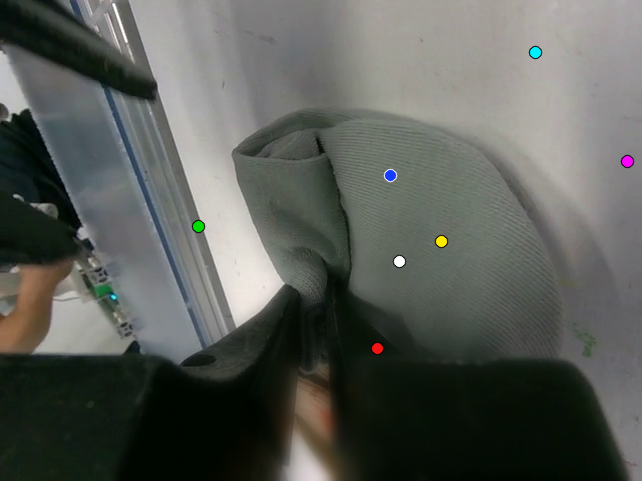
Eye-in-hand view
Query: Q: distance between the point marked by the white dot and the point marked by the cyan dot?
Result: Around 5.4 cm
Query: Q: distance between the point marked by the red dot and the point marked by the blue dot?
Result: Around 4.1 cm
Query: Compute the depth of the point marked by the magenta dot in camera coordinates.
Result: Around 7.1 cm
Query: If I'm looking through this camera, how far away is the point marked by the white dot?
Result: Around 10.3 cm
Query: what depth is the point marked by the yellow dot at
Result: Around 9.2 cm
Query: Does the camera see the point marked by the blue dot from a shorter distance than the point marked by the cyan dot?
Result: No
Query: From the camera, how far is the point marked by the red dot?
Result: Around 8.3 cm
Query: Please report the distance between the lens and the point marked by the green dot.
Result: Around 25.6 cm
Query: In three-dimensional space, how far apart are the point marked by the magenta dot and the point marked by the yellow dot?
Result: Around 3.8 cm
